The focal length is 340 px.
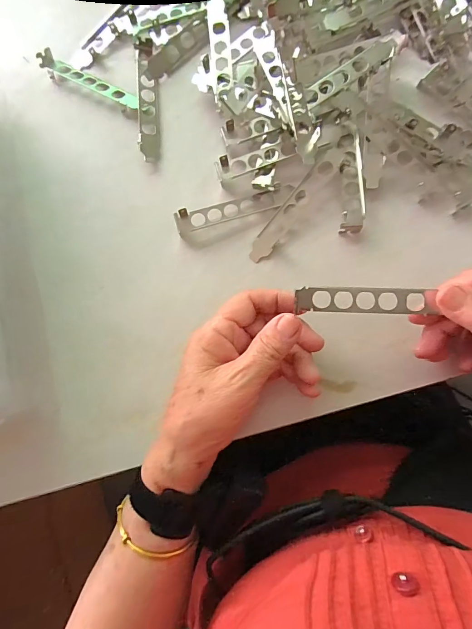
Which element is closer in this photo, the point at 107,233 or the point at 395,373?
the point at 395,373

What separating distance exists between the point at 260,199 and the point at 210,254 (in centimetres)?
6.9

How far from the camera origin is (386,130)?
0.30 m

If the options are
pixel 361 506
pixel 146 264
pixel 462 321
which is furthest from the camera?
pixel 146 264

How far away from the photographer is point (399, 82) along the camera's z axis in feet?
1.04

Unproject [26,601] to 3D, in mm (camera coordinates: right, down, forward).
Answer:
(-366, 502, 597)

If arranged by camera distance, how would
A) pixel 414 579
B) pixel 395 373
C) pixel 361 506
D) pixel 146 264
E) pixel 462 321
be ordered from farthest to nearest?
1. pixel 146 264
2. pixel 395 373
3. pixel 361 506
4. pixel 462 321
5. pixel 414 579

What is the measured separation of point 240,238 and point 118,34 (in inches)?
9.66

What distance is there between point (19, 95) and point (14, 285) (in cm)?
20.8

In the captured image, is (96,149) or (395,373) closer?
(395,373)

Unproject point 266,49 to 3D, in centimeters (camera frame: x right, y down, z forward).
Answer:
(2.7, -23.7, 30.6)

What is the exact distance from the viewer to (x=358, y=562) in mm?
204

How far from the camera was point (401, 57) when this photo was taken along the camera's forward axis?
0.32 meters

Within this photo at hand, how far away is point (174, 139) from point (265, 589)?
378mm

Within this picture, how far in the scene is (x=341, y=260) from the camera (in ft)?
1.00

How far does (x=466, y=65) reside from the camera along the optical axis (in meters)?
0.30

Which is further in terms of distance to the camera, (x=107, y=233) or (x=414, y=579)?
(x=107, y=233)

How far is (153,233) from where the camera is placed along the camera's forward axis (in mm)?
322

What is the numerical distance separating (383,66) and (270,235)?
173 mm

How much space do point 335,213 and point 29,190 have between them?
0.29 metres

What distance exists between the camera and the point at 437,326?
0.840 ft

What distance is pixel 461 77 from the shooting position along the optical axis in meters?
0.30

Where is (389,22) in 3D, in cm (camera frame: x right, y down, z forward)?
(14.0, -26.6, 31.1)
